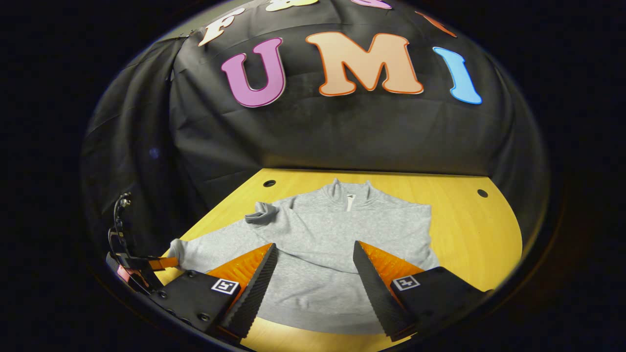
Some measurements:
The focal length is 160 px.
Prompt: Is point (x=245, y=233) less than 0.2 m from the camera? Return JSON.
Response: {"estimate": false}

Prompt: How far does the camera sit from point (x=275, y=82) (m)? Return JSON.
Response: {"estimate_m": 0.447}

Prompt: Please report the distance between the lens and point (x=307, y=68). Give it in m. Return JSON.
Response: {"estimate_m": 0.407}

Prompt: How far off is point (x=324, y=83) from whoever took this picture (m)? Return JSON.
Response: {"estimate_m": 0.435}

Prompt: Estimate how far from the lens point (x=323, y=198) is. Give it in m. Return JSON.
Response: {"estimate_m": 0.485}

Prompt: For this image, is the camera closer to point (x=368, y=81) or not, when compared with point (x=262, y=176)? Return JSON.
Response: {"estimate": true}

